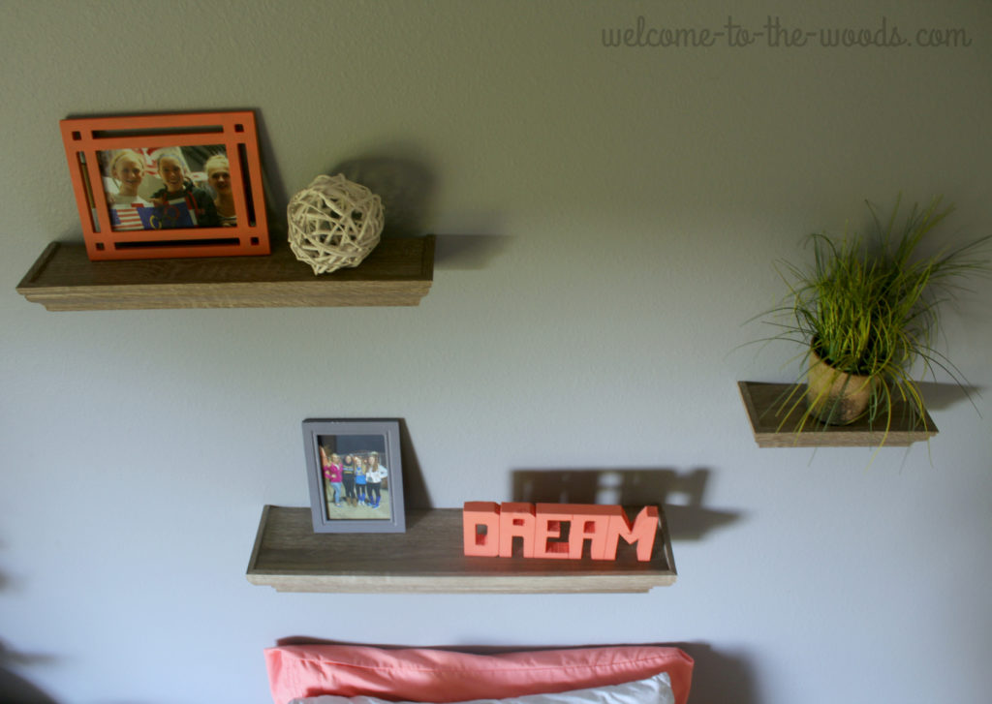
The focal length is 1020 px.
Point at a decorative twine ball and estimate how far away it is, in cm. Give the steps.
Location: (334, 223)
Edges: (296, 257), (370, 191)
Span in the image = √((370 - 296)² + (257 - 191)²) = 99 px
Physical span ≈ 11.0 cm
Distance = focal length × physical span / span in the image = 1020 × 11.0 / 99 = 113.3 cm
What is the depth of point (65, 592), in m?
1.559
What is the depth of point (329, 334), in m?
1.320
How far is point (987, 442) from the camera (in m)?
1.416
